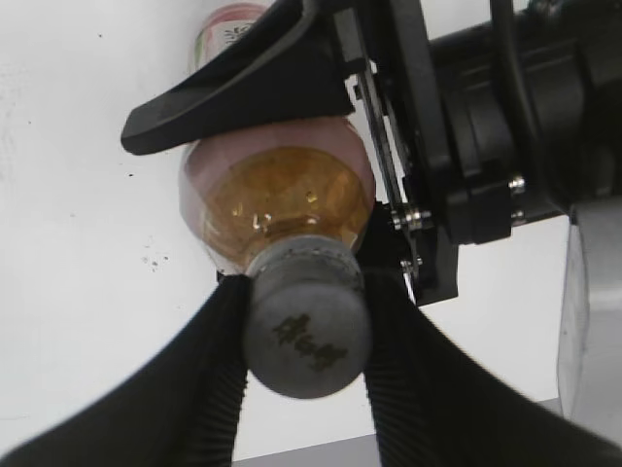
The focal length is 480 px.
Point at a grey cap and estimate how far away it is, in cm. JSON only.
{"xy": [307, 331], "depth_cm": 10.2}
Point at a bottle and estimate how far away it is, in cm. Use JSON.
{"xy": [277, 195], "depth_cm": 12.7}
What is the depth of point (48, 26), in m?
0.257
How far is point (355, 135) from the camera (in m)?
0.149
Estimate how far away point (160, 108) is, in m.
0.143
